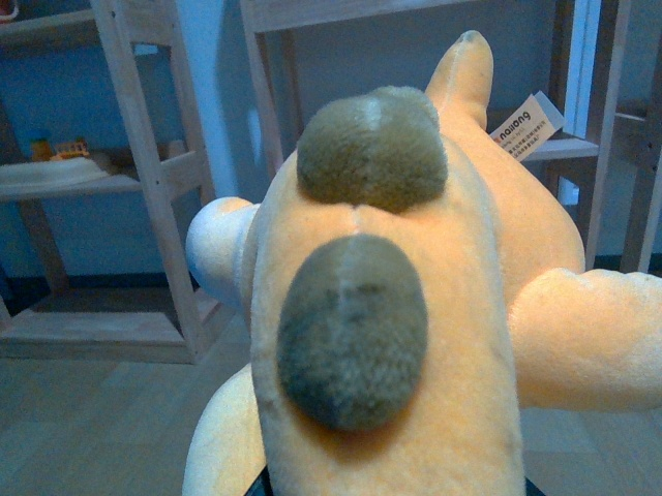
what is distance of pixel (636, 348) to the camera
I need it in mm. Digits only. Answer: 106
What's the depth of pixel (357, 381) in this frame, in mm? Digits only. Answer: 50
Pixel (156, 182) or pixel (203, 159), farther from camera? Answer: pixel (203, 159)
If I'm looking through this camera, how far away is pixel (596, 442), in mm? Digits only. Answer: 705
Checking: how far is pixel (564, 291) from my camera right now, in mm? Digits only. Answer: 115
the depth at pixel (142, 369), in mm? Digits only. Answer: 1002
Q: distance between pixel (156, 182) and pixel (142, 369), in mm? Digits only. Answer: 476
